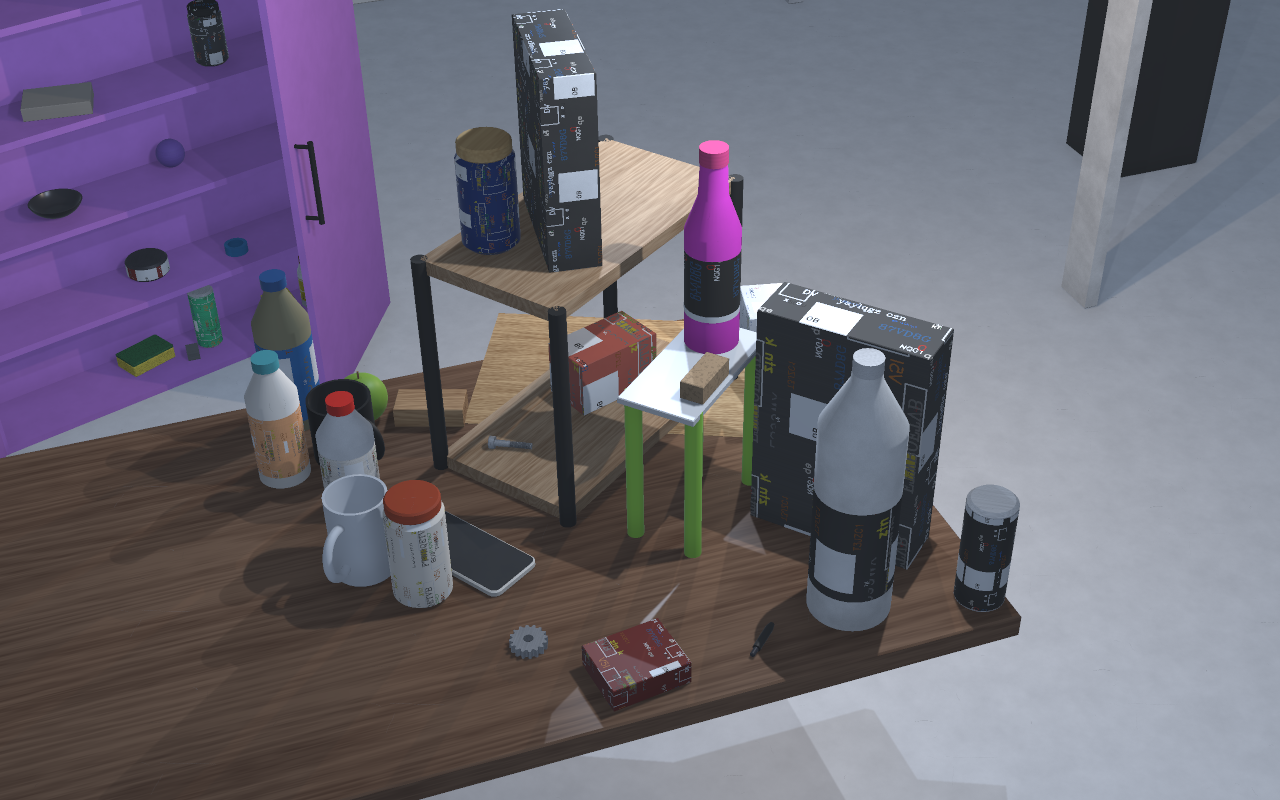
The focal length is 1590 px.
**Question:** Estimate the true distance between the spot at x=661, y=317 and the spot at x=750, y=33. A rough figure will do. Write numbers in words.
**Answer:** One hundred fifty-eight centimetres

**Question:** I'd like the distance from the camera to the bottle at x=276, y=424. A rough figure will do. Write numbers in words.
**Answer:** One hundred seventy-nine centimetres

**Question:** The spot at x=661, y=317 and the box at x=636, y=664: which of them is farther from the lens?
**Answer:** The spot at x=661, y=317

